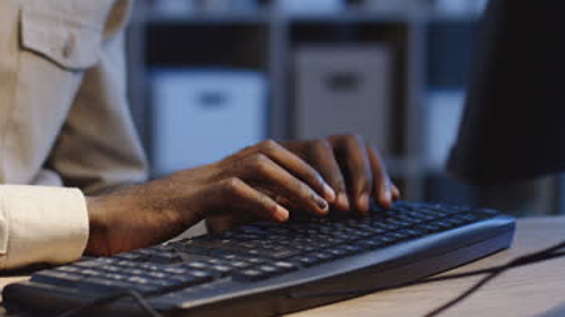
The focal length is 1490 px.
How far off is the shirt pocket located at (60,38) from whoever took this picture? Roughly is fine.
5 feet

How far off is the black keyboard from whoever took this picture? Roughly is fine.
3 feet

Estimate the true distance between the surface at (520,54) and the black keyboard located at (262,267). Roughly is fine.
1 foot

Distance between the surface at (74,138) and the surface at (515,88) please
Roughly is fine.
2 feet

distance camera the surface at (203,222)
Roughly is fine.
4 feet

